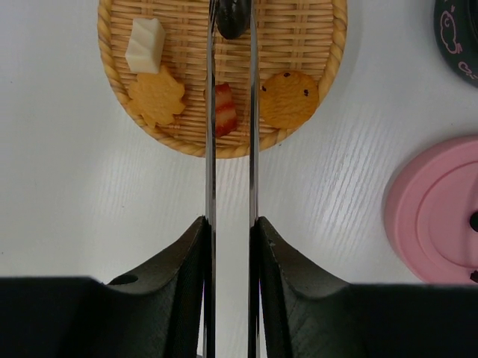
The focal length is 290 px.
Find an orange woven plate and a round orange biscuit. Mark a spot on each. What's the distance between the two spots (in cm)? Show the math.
Orange woven plate: at (301, 33), depth ≈ 20.4 cm
Round orange biscuit: at (289, 93), depth ≈ 20.2 cm
Offset across the image ≈ 4.4 cm
Depth offset = 20.4 - 20.2 = 0.2 cm
Distance = √(offset across the image² + depth offset²) = √(4.4² + 0.2²) = 4.4 cm
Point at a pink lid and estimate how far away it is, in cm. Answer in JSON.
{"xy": [432, 199], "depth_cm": 21.0}
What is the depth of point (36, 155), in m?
0.270
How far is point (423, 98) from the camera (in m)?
0.213
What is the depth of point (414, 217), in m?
0.215
